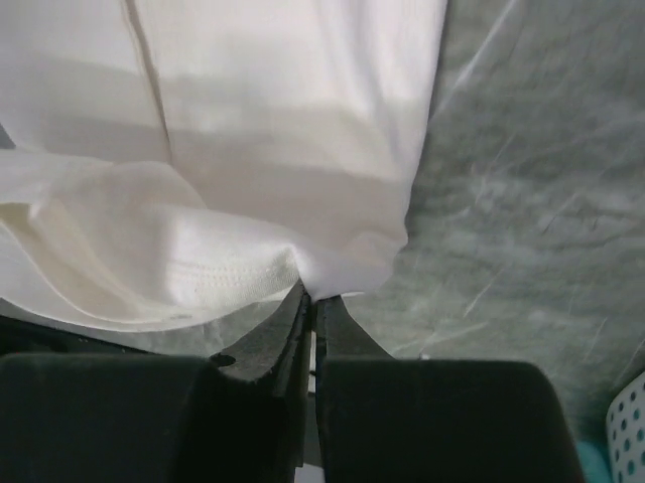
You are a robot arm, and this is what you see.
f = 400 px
I'd like to know the distance between pixel (565, 343) and pixel (164, 157).
A. 50.8 cm
B. 25.5 cm
=> B
Tell me the distance from the camera to pixel (307, 148).
A. 35.5 cm
B. 64.8 cm
C. 19.5 cm
D. 118.4 cm
=> C
Estimate how far pixel (45, 30) lies from pixel (528, 107) in the physical scene.
A. 12.0 cm
B. 23.2 cm
=> B
Depth to pixel (166, 26), please.
A. 17.8 cm
B. 9.1 cm
C. 4.7 cm
D. 34.8 cm
=> A
Depth to pixel (164, 157), please.
A. 10.7 cm
B. 21.7 cm
C. 15.3 cm
=> B
Which of pixel (45, 30) and pixel (628, 371) is at the front, depth-wise?
A. pixel (45, 30)
B. pixel (628, 371)
=> A
What is the depth value of pixel (528, 107)?
A. 45.5 cm
B. 32.4 cm
C. 16.5 cm
D. 23.1 cm
=> C
